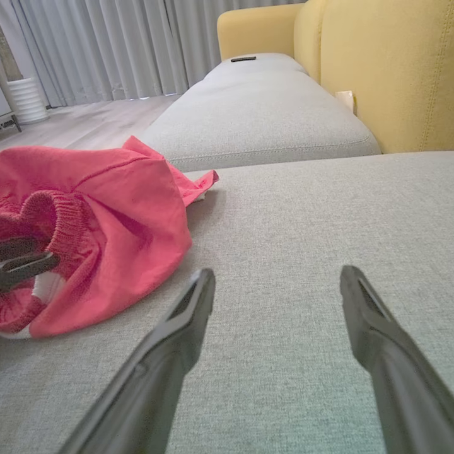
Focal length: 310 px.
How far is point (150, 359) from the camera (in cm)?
7.2
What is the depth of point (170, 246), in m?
0.216
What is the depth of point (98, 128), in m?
2.407
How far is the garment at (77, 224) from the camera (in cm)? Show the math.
Physical span ≈ 12.5 cm
Endpoints: (31, 147), (127, 307)
Span in pixels = √((127 - 31)² + (307 - 147)²) = 187 px
Distance from the camera = focal length × physical span / span in pixels = 310 × 12.5 / 187 = 20.7 cm
